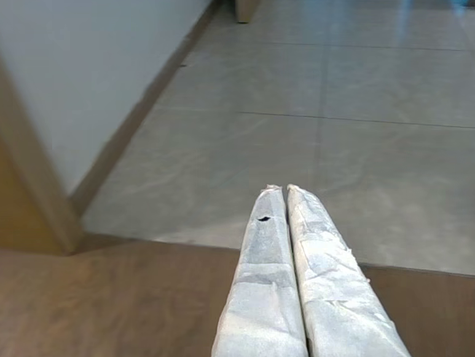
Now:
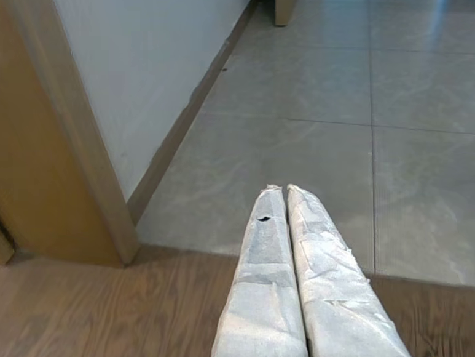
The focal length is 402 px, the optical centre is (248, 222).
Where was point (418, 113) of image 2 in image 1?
[367, 106]
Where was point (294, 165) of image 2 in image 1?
[242, 157]
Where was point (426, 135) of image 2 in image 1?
[371, 126]
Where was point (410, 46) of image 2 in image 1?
[366, 41]
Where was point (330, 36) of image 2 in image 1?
[290, 33]
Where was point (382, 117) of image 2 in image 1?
[331, 110]
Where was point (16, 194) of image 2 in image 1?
out of view
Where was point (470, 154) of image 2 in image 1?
[411, 144]
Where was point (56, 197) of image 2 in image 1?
out of view
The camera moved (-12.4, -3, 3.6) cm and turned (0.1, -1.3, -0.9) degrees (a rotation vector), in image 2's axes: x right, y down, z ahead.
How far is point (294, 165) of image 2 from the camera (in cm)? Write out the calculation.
Match in image 1: (242, 157)
Lens distortion: small
Corrected for the turn = (242, 157) rotated by (-0.1, 1.3, 0.9) degrees = (252, 158)
Parallax in x = 252 − 294 = -42 px
Pixels from centre = 252 − 248 = 4 px
Depth = (focal length × move right − pixels from centre × move ahead) / parallax = (402 × (-12.4) − 4 × 3.6) / (-42) = (-4984.8 − 14.4) / (-42) = -4999.2 / (-42) = 119.0 cm
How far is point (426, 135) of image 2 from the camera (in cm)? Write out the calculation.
Match in image 1: (371, 126)
Lens distortion: small
Corrected for the turn = (371, 126) rotated by (-0.1, 1.3, 0.9) degrees = (382, 128)
Parallax in x = 382 − 426 = -44 px
Pixels from centre = 382 − 248 = 134 px
Depth = (focal length × move right − pixels from centre × move ahead) / parallax = (402 × (-12.4) − 134 × 3.6) / (-44) = (-4984.8 − 482.4) / (-44) = -5467.2 / (-44) = 124.3 cm
